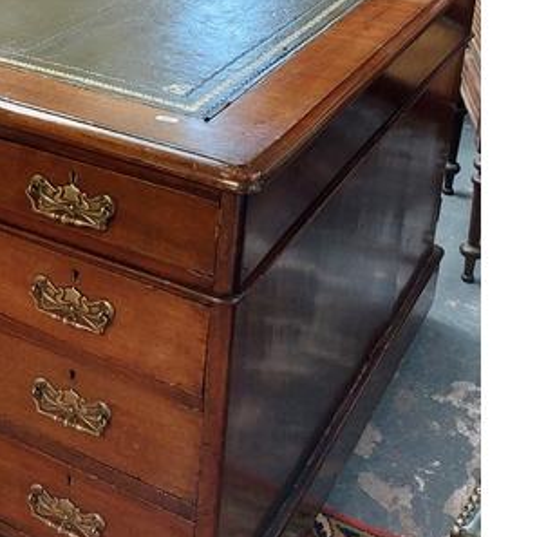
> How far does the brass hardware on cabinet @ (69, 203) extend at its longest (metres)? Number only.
0.11
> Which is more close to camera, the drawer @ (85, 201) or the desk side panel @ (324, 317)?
drawer
